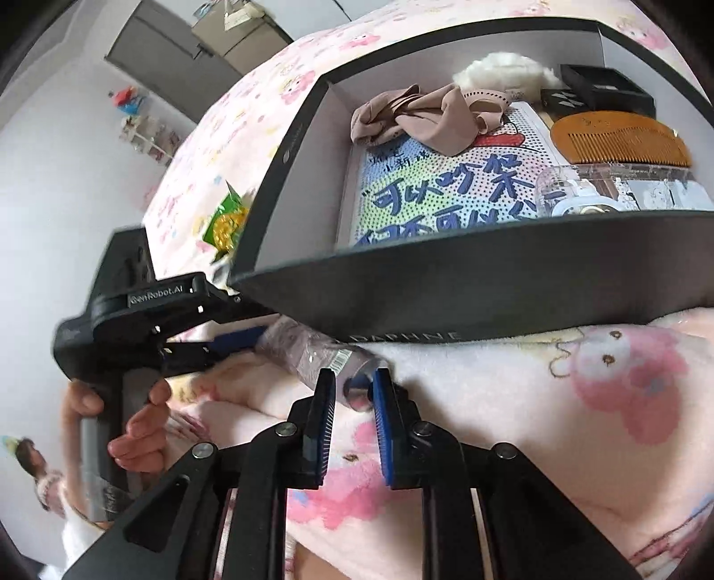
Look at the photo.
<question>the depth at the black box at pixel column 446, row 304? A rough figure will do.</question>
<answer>0.10 metres</answer>
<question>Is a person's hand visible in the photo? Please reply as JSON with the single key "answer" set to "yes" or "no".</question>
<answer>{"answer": "yes"}</answer>
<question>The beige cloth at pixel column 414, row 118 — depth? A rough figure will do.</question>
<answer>0.16 metres</answer>
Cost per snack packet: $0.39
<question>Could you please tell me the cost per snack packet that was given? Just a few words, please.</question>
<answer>$0.39 per packet</answer>
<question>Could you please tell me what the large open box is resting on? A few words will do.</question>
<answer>A soft printed blanket</answer>
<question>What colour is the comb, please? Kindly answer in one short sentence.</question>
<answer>The comb is orange-brown.</answer>
